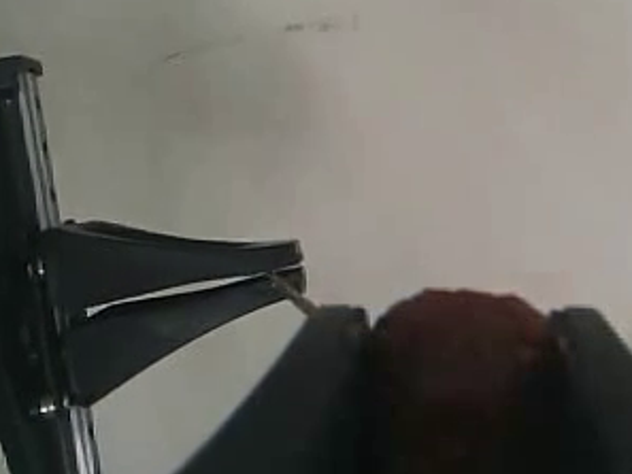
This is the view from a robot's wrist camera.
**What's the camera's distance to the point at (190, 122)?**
541 millimetres.

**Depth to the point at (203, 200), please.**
514 millimetres.

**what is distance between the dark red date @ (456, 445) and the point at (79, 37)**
610 millimetres.

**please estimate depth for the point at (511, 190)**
354 millimetres.

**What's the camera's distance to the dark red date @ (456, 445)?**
103 millimetres.

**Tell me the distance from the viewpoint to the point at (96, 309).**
304 millimetres.

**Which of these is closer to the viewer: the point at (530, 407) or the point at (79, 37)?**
The point at (530, 407).

